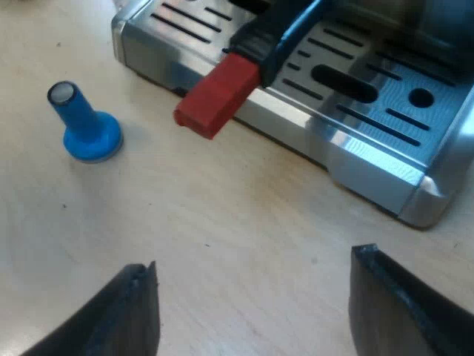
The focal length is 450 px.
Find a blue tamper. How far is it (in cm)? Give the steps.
Pixel: (83, 122)
Opposite edges: (47, 97), (114, 154)
Apparent size = sqrt((114 - 47)^2 + (154 - 97)^2) = 88 px
True size: about 7.3 cm
Depth = focal length * true size / apparent size = 450 * 7.3 / 88 = 37.3 cm
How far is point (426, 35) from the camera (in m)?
0.367
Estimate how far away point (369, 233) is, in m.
0.359
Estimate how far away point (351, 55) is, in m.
0.369
